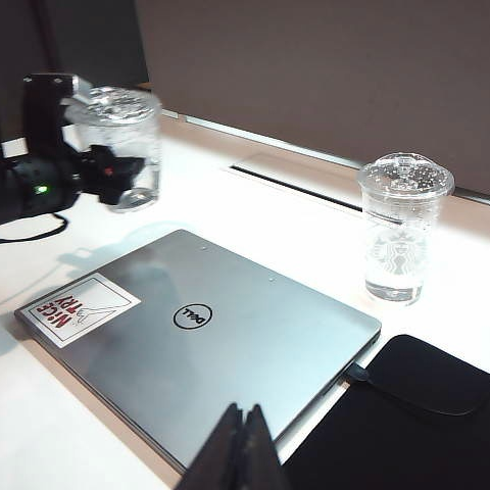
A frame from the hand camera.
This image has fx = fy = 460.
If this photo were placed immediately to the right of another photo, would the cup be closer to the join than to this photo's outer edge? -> No
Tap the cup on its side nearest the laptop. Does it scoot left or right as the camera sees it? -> Right
